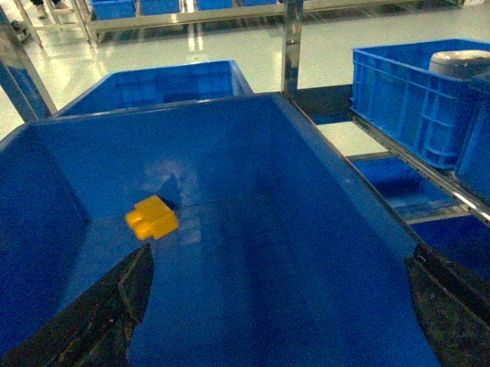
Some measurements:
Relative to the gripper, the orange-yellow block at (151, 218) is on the left.
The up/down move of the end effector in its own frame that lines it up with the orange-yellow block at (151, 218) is 18.9 cm down.
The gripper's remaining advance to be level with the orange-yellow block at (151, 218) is 28.5 cm.
